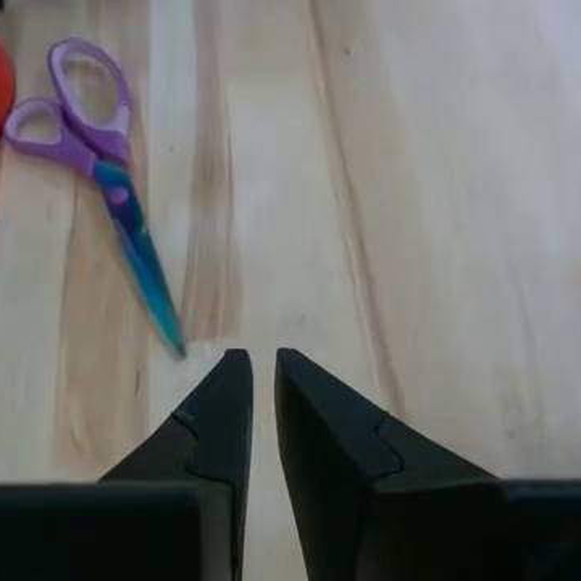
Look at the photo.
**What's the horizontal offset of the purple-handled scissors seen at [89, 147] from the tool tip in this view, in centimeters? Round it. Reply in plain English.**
With respect to the gripper tips, the lateral displacement of the purple-handled scissors seen at [89, 147] is 8 centimeters left.

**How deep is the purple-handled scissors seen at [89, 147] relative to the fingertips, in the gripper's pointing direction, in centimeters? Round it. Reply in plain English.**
For the fingertips to be even with the purple-handled scissors seen at [89, 147], the arm must advance 20 centimeters.

